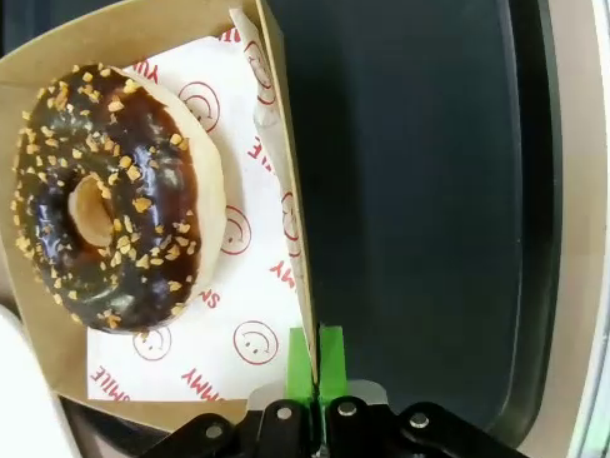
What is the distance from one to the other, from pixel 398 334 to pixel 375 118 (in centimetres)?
9.7

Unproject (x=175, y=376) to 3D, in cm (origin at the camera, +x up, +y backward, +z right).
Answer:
(-5.6, -16.1, -4.9)

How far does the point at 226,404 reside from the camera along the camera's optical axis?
0.519 ft

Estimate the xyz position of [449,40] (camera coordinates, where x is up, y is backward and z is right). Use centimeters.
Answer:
(7.7, -16.9, 6.0)

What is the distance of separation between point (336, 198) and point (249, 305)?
2.59 inches

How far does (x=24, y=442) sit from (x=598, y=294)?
0.388 m

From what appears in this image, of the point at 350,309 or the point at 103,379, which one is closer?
the point at 103,379

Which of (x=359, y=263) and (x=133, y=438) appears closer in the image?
(x=359, y=263)

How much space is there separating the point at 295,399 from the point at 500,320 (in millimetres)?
124

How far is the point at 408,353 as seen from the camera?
20.2 cm

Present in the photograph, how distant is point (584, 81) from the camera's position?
156 millimetres

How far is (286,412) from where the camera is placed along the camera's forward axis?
101 millimetres

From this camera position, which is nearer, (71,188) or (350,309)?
(71,188)

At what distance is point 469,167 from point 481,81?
36 mm

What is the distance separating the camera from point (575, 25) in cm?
15.1

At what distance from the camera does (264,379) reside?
15.5cm

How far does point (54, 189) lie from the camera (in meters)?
0.132

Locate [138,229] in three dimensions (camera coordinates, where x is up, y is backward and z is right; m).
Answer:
(0.000, -0.122, -0.047)

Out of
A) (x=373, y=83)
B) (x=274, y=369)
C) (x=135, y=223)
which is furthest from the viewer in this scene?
(x=373, y=83)

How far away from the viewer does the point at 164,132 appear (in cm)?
11.8

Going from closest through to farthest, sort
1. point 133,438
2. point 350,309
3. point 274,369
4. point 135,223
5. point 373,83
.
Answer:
point 135,223 → point 274,369 → point 373,83 → point 350,309 → point 133,438

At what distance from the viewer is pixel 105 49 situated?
0.135 metres

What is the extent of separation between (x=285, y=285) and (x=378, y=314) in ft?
0.224
